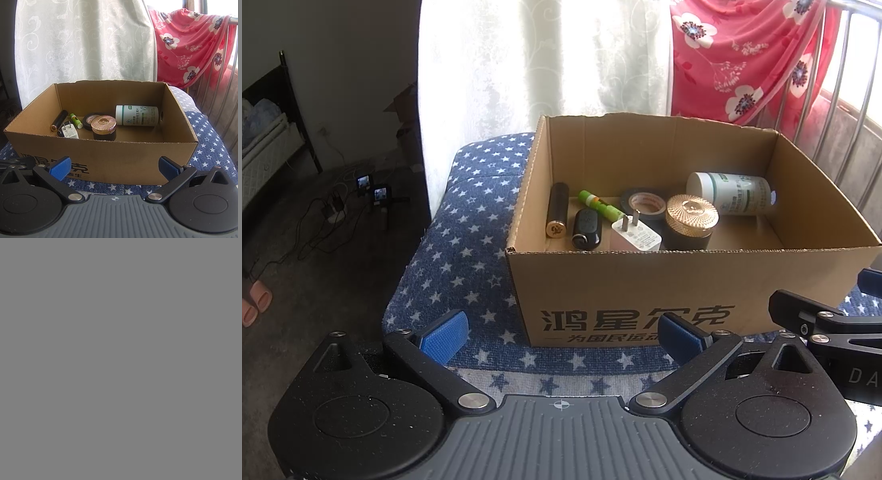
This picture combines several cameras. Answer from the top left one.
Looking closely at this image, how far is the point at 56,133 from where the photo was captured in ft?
1.070

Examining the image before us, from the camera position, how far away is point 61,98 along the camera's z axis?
0.368 metres

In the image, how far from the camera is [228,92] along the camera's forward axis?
0.846 metres

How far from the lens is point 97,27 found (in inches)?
29.69

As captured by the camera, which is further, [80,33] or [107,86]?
[80,33]

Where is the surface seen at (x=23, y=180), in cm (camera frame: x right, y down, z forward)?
(-5.5, 3.4, 5.8)

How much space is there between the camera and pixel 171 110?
23.8cm

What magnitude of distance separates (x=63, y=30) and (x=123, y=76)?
69.6 cm

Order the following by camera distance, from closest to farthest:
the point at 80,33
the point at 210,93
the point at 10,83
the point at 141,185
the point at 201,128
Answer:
1. the point at 141,185
2. the point at 201,128
3. the point at 80,33
4. the point at 210,93
5. the point at 10,83

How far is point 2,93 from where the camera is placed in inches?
61.37

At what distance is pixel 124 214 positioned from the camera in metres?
0.046

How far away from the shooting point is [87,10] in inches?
26.64

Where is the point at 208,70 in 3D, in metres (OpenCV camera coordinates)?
(0.863, -0.476, 1.052)

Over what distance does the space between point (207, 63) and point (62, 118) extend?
1.239 m

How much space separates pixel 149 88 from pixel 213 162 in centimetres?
23.8

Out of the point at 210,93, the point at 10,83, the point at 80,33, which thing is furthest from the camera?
the point at 10,83

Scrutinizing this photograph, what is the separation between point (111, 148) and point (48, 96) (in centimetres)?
26.3

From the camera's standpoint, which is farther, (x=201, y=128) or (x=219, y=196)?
(x=201, y=128)

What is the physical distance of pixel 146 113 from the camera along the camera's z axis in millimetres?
330

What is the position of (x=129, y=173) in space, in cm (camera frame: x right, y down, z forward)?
(1.7, 8.3, 19.8)

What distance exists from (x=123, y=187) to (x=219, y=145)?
26.8 cm

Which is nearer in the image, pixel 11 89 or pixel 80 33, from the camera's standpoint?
pixel 80 33

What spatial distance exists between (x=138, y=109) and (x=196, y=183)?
27.0 centimetres
